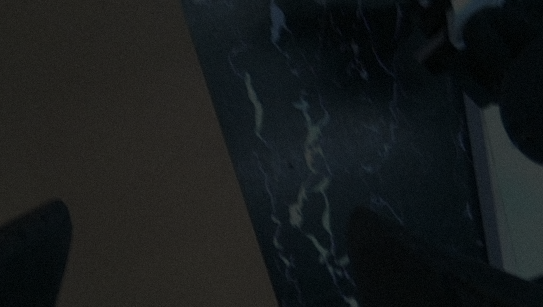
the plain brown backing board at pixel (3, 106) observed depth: 337 mm.
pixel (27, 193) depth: 356 mm.
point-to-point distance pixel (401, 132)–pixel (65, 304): 323 mm.
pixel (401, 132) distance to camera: 415 mm.
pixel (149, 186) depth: 376 mm.
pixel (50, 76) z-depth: 340 mm.
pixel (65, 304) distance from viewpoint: 383 mm.
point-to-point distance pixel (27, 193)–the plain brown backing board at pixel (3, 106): 71 mm.
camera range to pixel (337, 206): 417 mm.
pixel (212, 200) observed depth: 389 mm.
